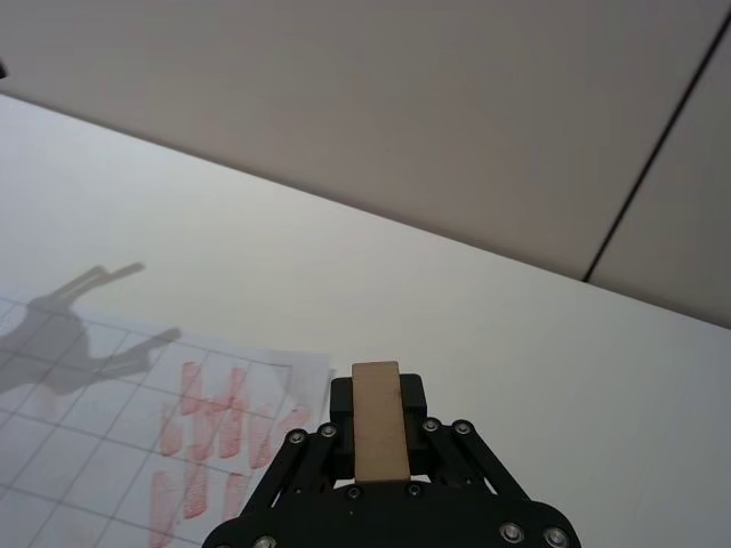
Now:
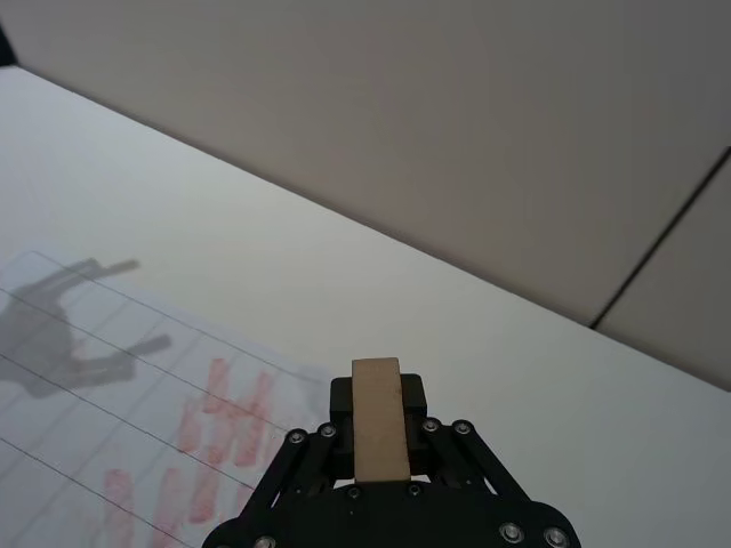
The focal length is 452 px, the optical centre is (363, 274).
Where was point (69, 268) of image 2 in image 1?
[80, 277]
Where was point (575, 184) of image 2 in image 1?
[549, 142]
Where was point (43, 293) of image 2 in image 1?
[59, 302]
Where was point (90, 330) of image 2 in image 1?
[105, 330]
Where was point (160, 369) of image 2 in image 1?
[173, 358]
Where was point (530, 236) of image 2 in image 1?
[514, 199]
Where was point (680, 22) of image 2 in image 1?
out of view
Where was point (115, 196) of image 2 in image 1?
[117, 207]
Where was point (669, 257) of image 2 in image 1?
[649, 202]
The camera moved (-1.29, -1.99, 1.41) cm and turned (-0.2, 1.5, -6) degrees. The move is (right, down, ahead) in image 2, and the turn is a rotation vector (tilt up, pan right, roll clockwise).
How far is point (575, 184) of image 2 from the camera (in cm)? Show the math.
Match in image 1: (549, 142)
Lens distortion: small
Without the rotation = (549, 142) rotated by (0.2, -1.5, 6) degrees = (548, 161)
Shift in x = 548 - 575 = -27 px
Pixels from centre = 548 - 363 = 185 px
Depth = (focal length · move right - pixels from centre · move ahead) / shift = (452 · (-1.29) - 185 · 1.41) / (-27) = (-583.08 - 260.85) / (-27) = -843.93 / (-27) = 31.3 cm
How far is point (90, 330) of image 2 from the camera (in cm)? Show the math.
Match in image 1: (105, 330)
Lens distortion: small
Without the rotation = (105, 330) rotated by (0.2, -1.5, 6) degrees = (85, 301)
Shift in y = 301 - 330 = -29 px
Pixels from centre = 301 - 274 = 27 px
Depth = (focal length · move down - pixels from centre · move ahead) / shift = (452 · (-1.99) - 27 · 1.41) / (-29) = (-899.48 - 38.07) / (-29) = -937.55 / (-29) = 32.3 cm
